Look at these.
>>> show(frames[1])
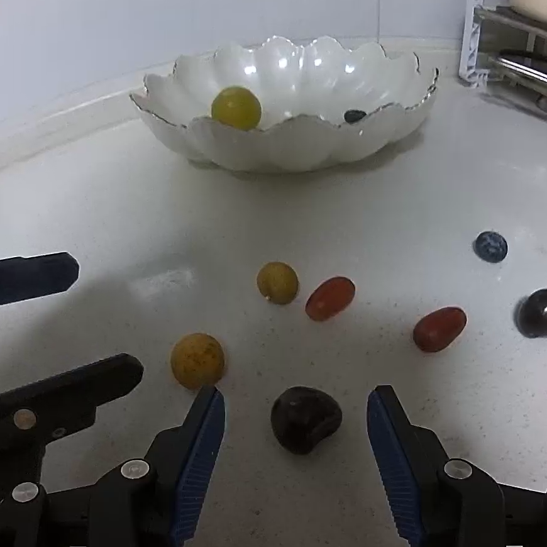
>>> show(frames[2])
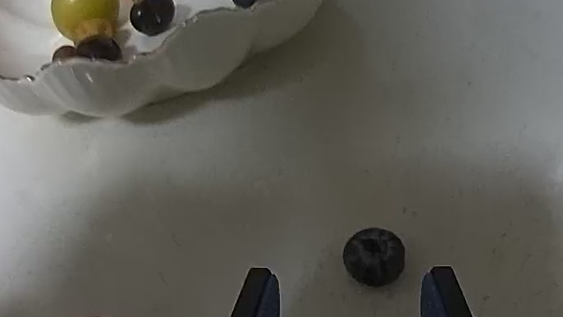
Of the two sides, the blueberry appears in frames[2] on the right.
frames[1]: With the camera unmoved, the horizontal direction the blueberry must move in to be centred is left.
